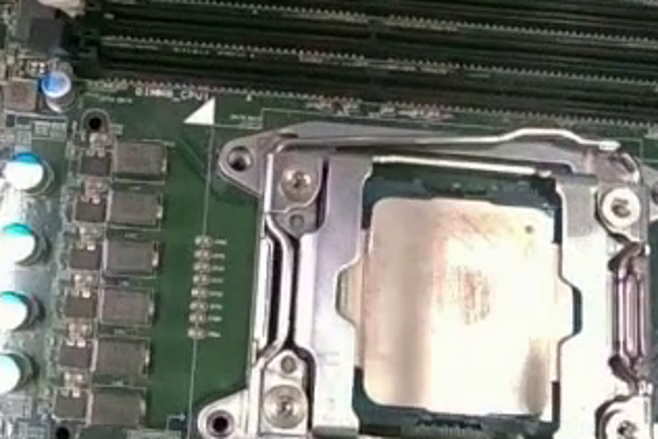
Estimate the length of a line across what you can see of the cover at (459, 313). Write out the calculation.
Actual span ≈ 8.3 cm
Endpoints: (251, 308), (649, 319)
Span in pixels = sqrt((649 - 251)^2 + (319 - 308)^2) = 398 px
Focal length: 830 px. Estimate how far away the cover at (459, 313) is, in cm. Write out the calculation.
Depth = focal length * actual span / span in pixels = 830 * 8.3 / 398 = 17.3 cm
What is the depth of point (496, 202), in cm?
17.6
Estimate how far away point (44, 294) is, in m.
0.174
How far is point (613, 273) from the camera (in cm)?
17.3
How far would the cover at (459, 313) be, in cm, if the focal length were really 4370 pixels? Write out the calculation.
Depth = focal length * actual span / span in pixels = 4370 * 8.3 / 398 = 91.1 cm
